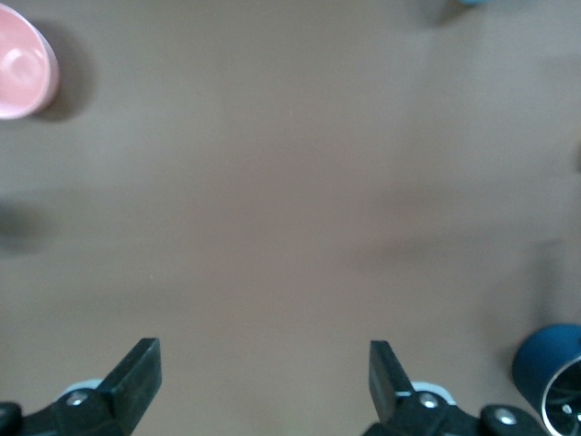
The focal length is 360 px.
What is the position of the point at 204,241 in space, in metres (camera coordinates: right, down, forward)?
(-0.134, 0.037, 0.556)

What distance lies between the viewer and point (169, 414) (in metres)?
0.629

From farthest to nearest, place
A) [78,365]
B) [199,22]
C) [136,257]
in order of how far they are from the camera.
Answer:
[78,365] → [136,257] → [199,22]

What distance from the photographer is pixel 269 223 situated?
55.0cm

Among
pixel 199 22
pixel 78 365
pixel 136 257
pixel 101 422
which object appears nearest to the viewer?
pixel 101 422

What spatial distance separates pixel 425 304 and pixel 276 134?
1.186 ft

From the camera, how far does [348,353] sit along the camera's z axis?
23.63 inches

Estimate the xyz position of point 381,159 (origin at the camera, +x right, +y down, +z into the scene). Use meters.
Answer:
(0.134, -0.087, 0.528)

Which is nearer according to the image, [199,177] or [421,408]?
[421,408]

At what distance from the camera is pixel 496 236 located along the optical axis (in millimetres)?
554

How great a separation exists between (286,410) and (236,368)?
12.1cm

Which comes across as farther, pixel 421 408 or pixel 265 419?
pixel 265 419

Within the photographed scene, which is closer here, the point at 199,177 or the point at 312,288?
the point at 199,177

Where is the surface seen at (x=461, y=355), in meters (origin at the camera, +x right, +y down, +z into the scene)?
(0.291, 0.235, 0.601)

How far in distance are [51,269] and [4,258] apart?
76 millimetres

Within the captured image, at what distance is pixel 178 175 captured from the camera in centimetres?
53.3

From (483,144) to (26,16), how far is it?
0.669m

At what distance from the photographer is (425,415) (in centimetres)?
9.7

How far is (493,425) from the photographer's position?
9.2cm

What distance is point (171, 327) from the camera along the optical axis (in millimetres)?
590

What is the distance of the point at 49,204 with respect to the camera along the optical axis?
0.544 meters

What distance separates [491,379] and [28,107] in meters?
0.847

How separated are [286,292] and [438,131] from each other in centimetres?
33.8
